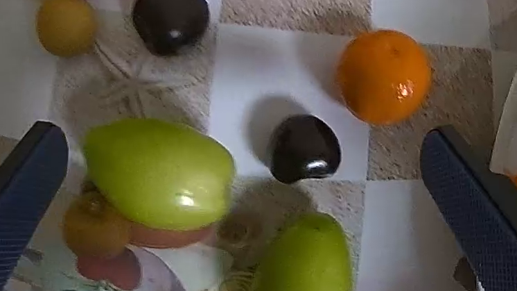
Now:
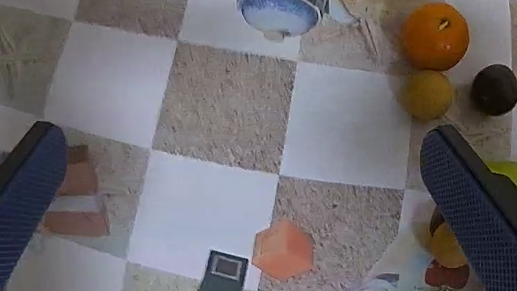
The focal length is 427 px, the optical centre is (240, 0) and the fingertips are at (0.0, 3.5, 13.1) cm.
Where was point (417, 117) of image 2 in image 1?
[55, 53]
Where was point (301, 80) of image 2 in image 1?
out of view
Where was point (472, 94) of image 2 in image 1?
[136, 25]
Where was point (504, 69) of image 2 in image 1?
out of view
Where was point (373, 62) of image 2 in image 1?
out of view
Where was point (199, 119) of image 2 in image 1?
out of view
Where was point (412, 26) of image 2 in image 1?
out of view
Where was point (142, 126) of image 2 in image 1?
out of view
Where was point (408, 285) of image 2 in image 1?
[55, 269]
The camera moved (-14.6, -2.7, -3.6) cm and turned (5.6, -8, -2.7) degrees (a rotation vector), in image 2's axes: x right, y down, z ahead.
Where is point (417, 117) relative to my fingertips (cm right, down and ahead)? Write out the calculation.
Match in image 1: (55, 53)
Lens distortion: too large to triangulate
Depth by eye ≈ 20.1 cm
Right of the camera ≈ 9.1 cm
Down from the camera ≈ 6.1 cm
From the fingertips = (right, down, depth) − fingertips = (9.1, 6.1, 20.1) − (0.0, 3.5, 13.1) = (9.1, 2.6, 7.0) cm
Between the fingers? no
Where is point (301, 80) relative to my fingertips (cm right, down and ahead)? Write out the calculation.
Match in image 1: out of view, so can't triangulate
Depth by eye ≈ 22.2 cm
Right of the camera = (x − centre x) × depth / focal length = (301 − 240) × 22.2 / 427 = 3.2 cm
Down from the camera = (y − centre y) × depth / focal length = (80 − 0) × 22.2 / 427 = 4.2 cm
From the fingertips = (right, down, depth) − fingertips = (3.2, 4.2, 22.2) − (0.0, 3.5, 13.1) = (3.2, 0.7, 9.1) cm
Between the fingers? no
